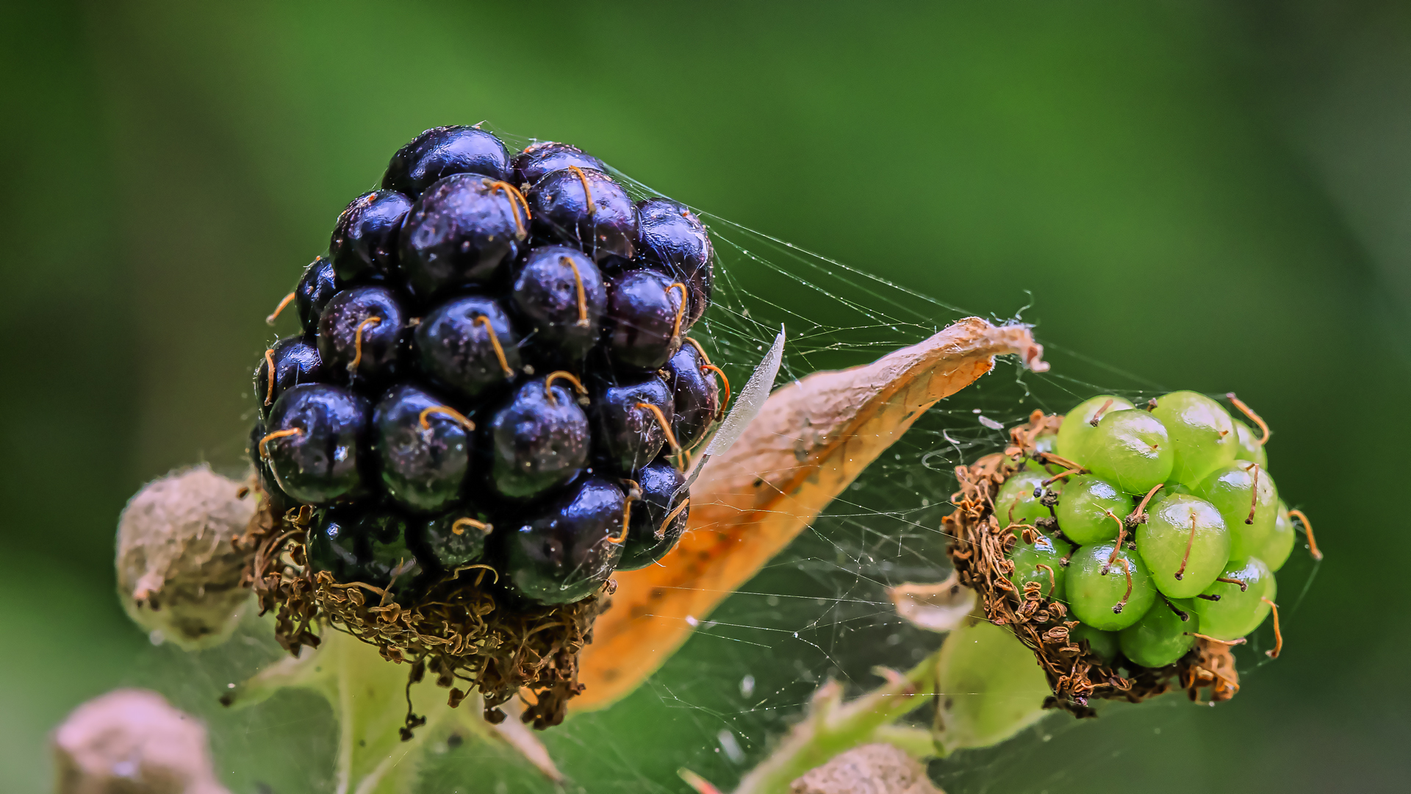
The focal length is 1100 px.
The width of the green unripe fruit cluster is 12 mm.
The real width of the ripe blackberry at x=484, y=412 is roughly 20 mm.
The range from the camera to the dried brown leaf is 53 mm.
